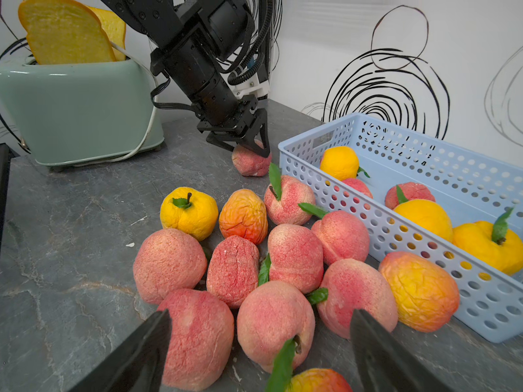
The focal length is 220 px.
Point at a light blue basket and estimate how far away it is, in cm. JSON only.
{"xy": [475, 184], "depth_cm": 37.2}
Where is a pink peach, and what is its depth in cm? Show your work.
Position in the image: (277, 317)
Edge pixels: (244, 301), (308, 351)
Apparent span = √((308 - 244)² + (351 - 301)²) = 81 px
Actual span ≈ 6.5 cm
Distance from the camera = focal length · actual span / apparent span = 220 · 6.5 / 81 = 17.7 cm
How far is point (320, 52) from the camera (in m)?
0.646
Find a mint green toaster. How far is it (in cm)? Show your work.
Position in the image: (78, 108)
Edge pixels: (68, 165), (71, 64)
Apparent span = √((71 - 68)² + (165 - 64)²) = 101 px
Actual span ≈ 16.5 cm
Distance from the camera = focal length · actual span / apparent span = 220 · 16.5 / 101 = 35.9 cm
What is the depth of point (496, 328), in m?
0.215
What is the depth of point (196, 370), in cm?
16.1
